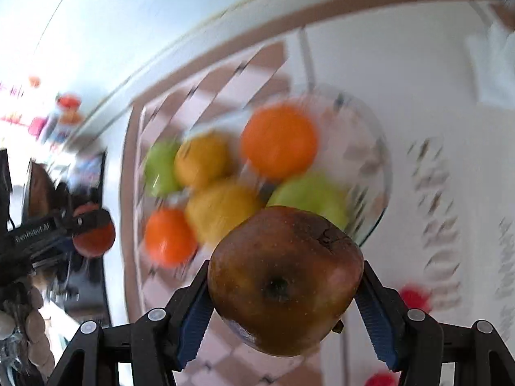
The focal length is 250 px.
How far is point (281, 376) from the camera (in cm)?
21.0
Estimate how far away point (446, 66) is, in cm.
18.1
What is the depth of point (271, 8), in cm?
24.8
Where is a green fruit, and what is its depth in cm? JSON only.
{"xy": [310, 192], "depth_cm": 16.6}
